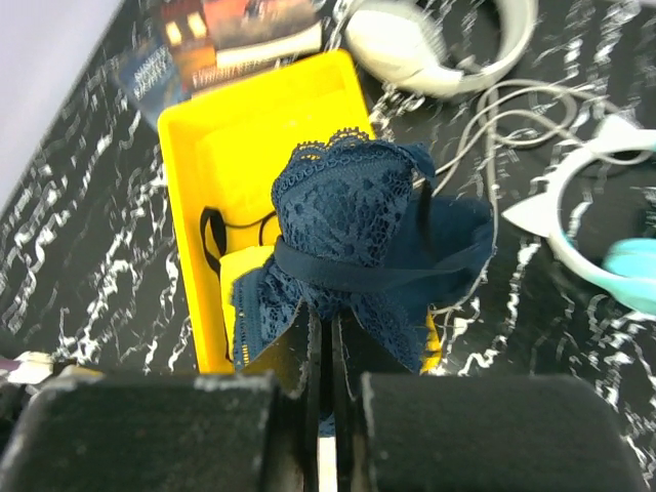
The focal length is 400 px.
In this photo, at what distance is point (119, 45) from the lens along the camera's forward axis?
635 millimetres

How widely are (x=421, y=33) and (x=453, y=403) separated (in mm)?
478

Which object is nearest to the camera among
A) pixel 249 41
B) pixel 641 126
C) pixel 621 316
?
pixel 621 316

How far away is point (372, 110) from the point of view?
519 mm

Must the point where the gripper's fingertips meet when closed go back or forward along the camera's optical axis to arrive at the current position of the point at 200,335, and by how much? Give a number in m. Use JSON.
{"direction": "forward", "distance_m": 0.280}

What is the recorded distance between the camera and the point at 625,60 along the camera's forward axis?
46.8cm

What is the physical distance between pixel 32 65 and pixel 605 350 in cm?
84.5

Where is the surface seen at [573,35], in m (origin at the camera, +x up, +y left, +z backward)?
(0.265, -0.297, -0.488)

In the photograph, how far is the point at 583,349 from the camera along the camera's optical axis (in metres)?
0.409

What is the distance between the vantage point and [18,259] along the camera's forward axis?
0.582m

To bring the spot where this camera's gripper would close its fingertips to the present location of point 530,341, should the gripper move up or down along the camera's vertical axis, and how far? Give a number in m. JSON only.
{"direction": "down", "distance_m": 0.077}

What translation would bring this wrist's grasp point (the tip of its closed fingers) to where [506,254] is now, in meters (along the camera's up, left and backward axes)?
(0.015, -0.197, -0.296)

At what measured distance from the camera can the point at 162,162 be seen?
0.567 meters

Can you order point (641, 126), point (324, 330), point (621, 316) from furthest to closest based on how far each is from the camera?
point (641, 126), point (621, 316), point (324, 330)

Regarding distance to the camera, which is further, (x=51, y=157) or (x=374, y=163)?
(x=51, y=157)

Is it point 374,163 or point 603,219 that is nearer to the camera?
point 374,163

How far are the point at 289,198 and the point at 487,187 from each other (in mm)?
399

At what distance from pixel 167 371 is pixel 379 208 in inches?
18.23

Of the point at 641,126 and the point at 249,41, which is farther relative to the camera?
the point at 249,41

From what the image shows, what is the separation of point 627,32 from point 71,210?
2.526 feet

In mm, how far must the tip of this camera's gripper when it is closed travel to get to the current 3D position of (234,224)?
384

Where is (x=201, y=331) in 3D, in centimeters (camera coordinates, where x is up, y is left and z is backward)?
(-8.7, 14.0, -42.9)

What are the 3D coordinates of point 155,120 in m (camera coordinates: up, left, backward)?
(0.185, 0.251, -0.567)

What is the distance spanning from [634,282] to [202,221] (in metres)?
0.453

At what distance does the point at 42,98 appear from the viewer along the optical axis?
24.55 inches

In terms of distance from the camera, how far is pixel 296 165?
0.409 feet

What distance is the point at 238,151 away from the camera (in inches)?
20.92
